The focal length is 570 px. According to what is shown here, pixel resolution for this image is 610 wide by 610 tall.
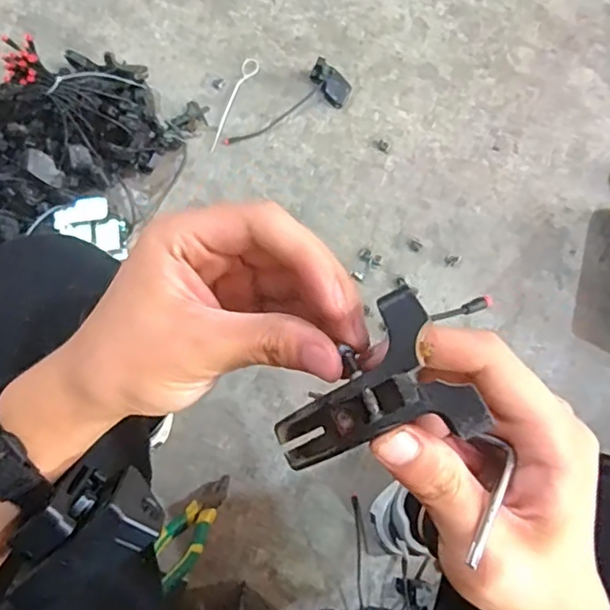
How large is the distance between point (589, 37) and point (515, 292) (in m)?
0.48

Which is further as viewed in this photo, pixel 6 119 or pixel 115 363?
pixel 6 119

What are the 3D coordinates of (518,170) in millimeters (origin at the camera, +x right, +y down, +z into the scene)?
(344, -219, 934)

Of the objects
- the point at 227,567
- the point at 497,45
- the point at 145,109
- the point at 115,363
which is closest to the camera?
the point at 115,363

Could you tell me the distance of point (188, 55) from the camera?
3.086 ft

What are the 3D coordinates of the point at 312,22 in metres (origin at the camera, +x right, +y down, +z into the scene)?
(0.012, -0.494, 0.967)

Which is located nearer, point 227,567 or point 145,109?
point 227,567

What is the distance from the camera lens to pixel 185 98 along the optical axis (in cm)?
92.4

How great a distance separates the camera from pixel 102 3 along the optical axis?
0.96m

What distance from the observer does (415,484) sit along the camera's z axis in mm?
190

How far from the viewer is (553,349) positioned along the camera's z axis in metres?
0.86

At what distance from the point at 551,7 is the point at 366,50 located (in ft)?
1.10

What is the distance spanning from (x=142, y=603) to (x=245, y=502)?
16.36 inches

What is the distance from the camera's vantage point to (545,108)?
0.96m

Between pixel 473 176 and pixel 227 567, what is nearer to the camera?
pixel 227 567

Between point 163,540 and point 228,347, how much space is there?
1.880ft

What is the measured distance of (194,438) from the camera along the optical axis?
0.82 meters

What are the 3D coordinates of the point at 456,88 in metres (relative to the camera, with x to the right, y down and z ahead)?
(0.253, -0.365, 0.954)

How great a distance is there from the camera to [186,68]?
36.82 inches

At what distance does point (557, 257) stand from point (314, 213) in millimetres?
381

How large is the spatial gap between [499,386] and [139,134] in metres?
0.81

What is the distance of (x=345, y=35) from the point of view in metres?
0.96

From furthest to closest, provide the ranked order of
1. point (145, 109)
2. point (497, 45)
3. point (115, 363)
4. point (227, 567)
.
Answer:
point (497, 45) > point (145, 109) > point (227, 567) > point (115, 363)
